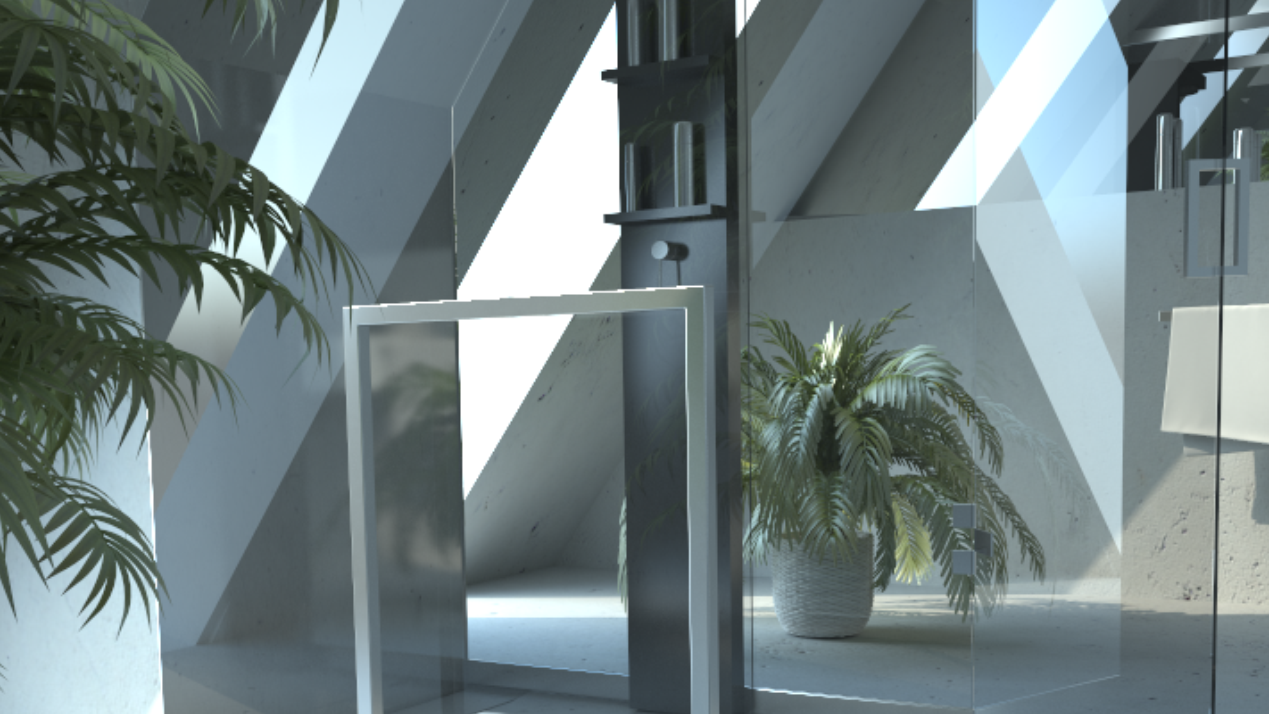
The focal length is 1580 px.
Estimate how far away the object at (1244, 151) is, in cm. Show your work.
Endpoints: (1250, 127), (1250, 182)
Physical size ≈ 16.0 cm
Size in the image = 182 − 127 = 55 px
Distance = focal length × physical size ÷ size in the image = 1580 × 16.0 ÷ 55 = 459.6 cm
